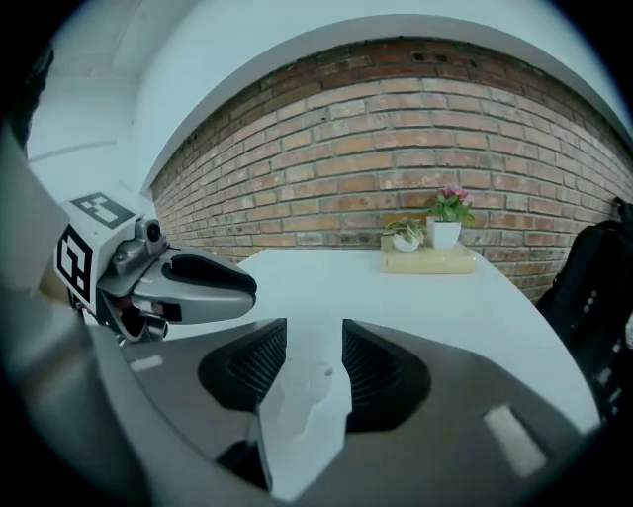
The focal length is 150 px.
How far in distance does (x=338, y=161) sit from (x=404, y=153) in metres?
0.192

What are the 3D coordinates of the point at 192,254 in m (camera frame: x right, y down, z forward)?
(-0.133, 0.007, 0.132)

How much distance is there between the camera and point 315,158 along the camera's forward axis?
0.439m

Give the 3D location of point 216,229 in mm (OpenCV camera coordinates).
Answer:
(-572, -108, 746)

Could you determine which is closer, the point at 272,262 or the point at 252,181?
the point at 272,262

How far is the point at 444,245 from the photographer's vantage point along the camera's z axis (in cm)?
28.8

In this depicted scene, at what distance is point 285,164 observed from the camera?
1.574 feet

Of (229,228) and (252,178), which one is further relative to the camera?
(229,228)

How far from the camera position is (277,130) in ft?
1.449

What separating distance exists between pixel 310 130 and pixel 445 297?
0.569 metres

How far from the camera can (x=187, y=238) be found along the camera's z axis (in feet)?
3.075

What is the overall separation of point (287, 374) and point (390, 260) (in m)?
0.291

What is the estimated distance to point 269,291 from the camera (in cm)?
33.8

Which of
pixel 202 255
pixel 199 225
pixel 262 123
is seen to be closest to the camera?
pixel 202 255

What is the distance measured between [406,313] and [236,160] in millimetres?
764

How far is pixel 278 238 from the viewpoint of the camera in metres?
0.601

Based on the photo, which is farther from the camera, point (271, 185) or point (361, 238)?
point (271, 185)

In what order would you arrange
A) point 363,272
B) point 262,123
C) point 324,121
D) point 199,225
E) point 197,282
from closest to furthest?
1. point 197,282
2. point 363,272
3. point 324,121
4. point 262,123
5. point 199,225

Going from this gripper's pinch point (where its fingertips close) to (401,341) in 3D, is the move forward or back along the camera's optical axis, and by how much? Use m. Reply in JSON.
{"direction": "back", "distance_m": 0.048}

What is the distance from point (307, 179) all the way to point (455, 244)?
47.4cm

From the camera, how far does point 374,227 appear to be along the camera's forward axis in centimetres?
45.0

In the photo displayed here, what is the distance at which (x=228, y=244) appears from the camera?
2.431 ft

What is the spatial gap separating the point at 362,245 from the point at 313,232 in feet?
0.587

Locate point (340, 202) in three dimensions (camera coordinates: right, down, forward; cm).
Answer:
(7.3, -14.6, 46.2)

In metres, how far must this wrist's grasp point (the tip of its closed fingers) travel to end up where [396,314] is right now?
0.183

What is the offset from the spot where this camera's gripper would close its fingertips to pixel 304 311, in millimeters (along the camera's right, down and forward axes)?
(-18, 64, 158)

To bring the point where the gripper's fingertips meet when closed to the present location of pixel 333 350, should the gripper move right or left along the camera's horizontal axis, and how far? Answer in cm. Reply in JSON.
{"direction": "right", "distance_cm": 2.9}
